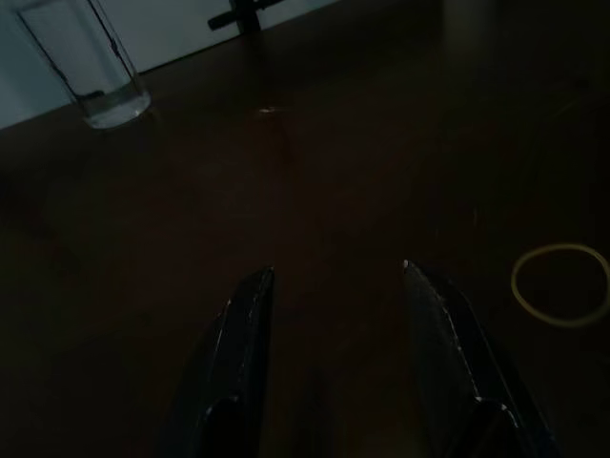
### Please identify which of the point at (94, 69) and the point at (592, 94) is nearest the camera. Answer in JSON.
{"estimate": "point at (592, 94)"}

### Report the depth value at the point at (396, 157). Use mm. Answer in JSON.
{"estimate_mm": 232}

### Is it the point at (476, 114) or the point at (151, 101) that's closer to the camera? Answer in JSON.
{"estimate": "point at (476, 114)"}

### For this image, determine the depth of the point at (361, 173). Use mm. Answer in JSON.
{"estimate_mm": 229}

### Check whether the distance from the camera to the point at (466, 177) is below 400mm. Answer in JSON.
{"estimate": true}

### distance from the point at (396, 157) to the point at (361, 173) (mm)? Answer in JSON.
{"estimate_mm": 23}

